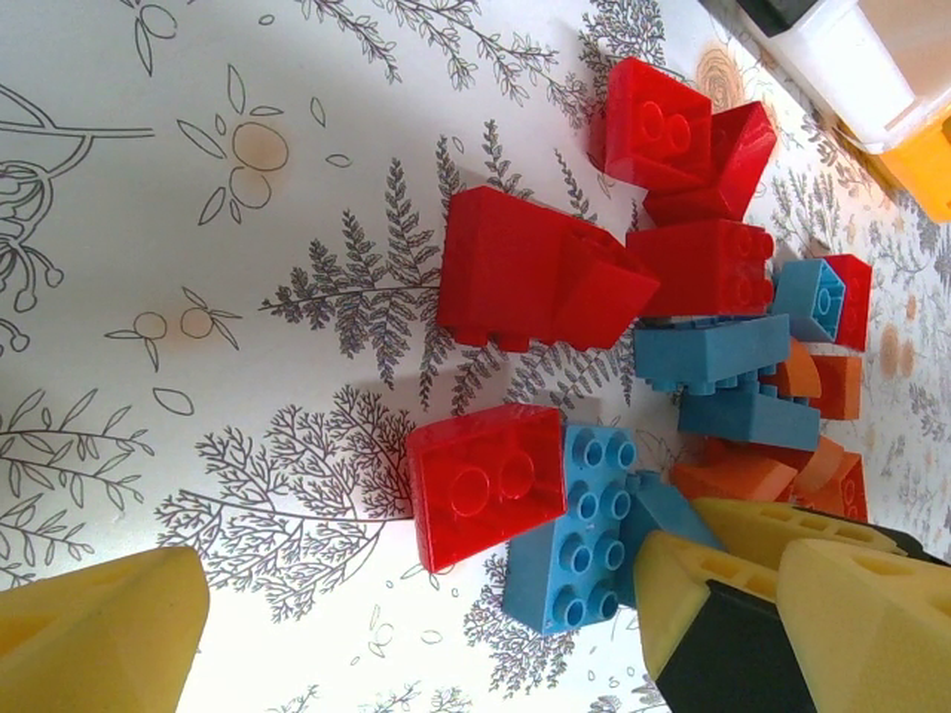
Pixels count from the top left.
How far apart are the jaw tips and the red plastic brick at <659, 119>? [inches] Roughly is fine. Answer in a sentence. -> The red plastic brick at <659, 119> is 6 inches away.
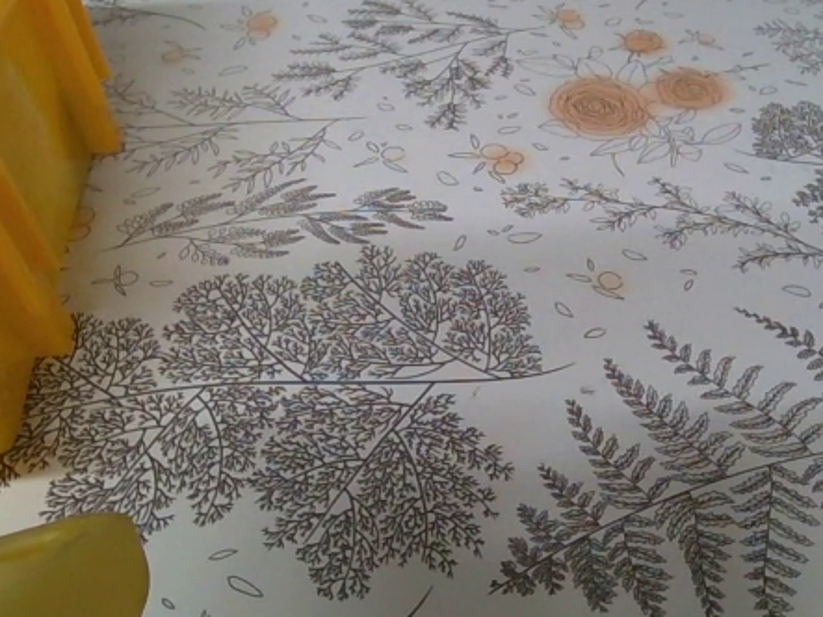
How far apart are the jaw tips and the yellow-orange bin at <4, 119>? [inches] Roughly is fine. Answer in a sentence. -> The yellow-orange bin at <4, 119> is 7 inches away.
